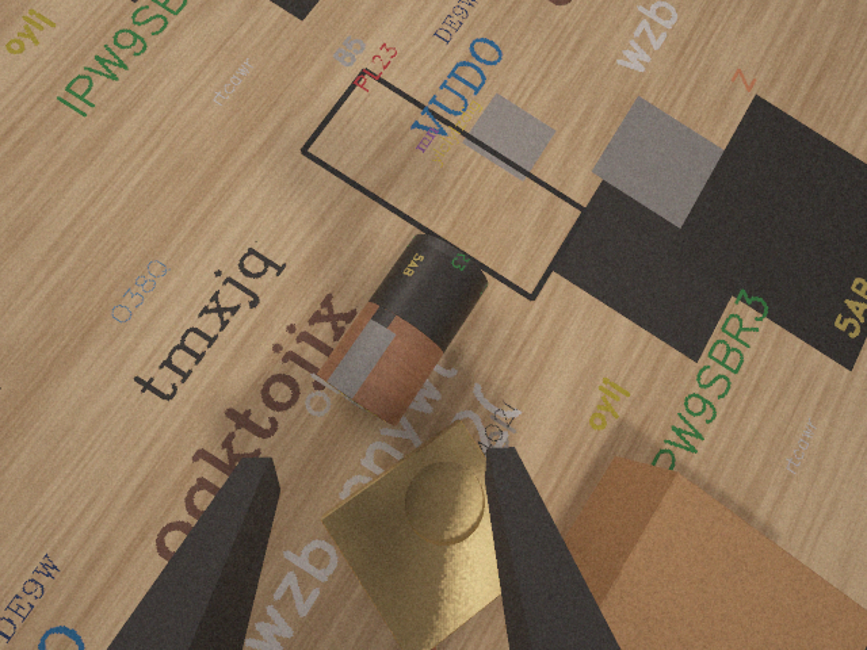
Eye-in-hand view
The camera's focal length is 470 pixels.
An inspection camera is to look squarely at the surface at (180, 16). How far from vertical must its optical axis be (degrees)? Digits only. 0
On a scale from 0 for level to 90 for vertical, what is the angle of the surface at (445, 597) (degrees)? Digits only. 0
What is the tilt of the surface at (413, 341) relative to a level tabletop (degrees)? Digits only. 20
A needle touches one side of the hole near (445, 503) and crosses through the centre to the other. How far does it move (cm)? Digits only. 3
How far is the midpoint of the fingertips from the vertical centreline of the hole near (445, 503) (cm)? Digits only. 3
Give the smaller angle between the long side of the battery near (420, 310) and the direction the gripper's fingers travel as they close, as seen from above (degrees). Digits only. 55
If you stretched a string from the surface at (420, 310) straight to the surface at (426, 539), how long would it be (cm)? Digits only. 8
